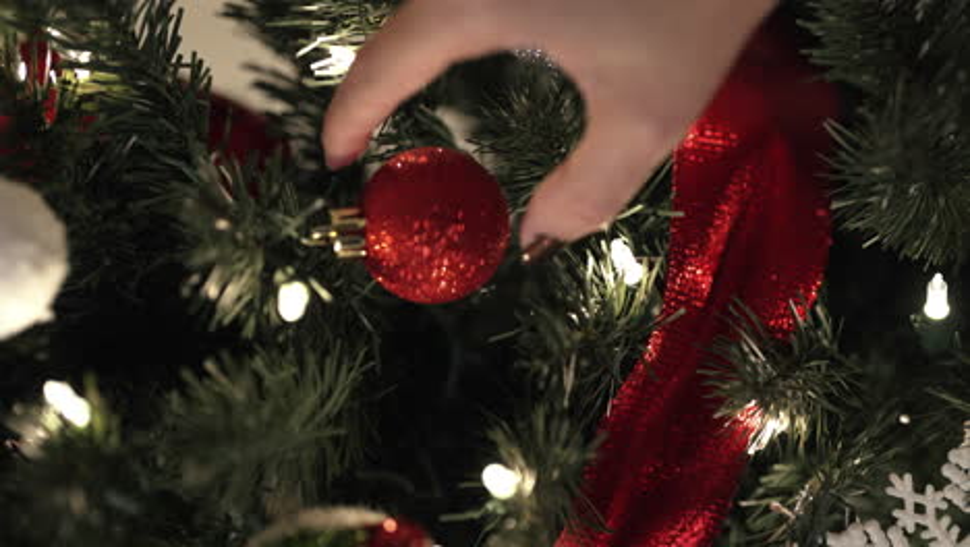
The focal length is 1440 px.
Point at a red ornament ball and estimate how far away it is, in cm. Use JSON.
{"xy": [434, 224], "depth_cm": 51.5}
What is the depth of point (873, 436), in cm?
58.5
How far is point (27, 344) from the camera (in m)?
0.571
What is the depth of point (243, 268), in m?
0.501
